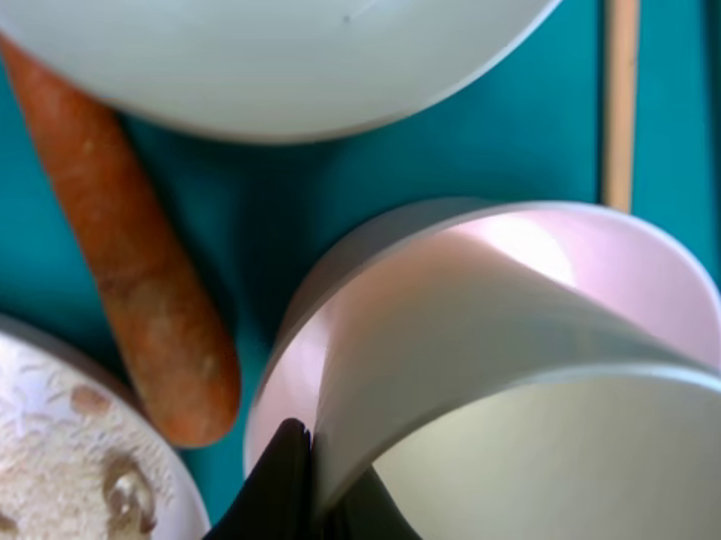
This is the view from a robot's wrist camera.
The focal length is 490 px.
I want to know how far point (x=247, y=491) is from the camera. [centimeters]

~6 centimeters.

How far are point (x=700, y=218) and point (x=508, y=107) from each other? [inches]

~3 inches.

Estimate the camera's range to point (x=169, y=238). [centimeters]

~12 centimeters.

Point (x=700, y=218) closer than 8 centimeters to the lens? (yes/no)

No.

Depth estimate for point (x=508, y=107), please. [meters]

~0.14 meters.

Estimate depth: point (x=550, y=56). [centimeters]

~14 centimeters.

